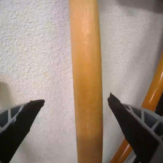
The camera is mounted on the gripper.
Is the separation between the white wall at pixel 13,28 and the camera under 33 centimeters?
A: No
B: Yes
B

Need depth of the flat square-ended slat at pixel 85,58 from the camera.
A: 4.4 centimeters
B: 9.5 centimeters
C: 20.6 centimeters
D: 2.0 centimeters
B

Order point 14,2 and point 104,162 by distance to the camera: which is closest?
A: point 104,162
B: point 14,2
B

